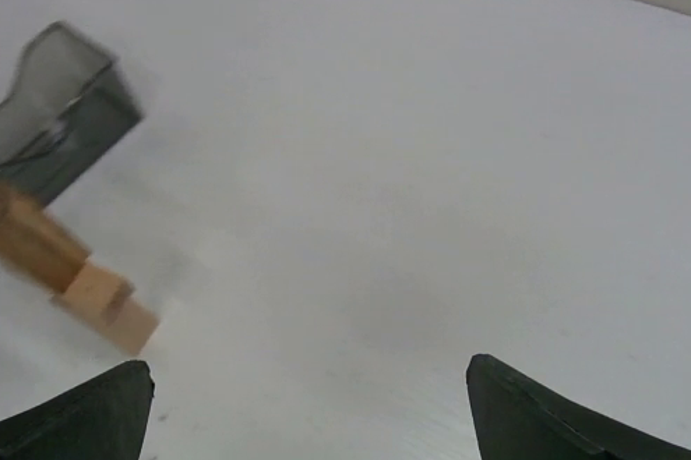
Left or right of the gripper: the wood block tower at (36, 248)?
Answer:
left
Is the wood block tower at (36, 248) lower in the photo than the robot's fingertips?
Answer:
no
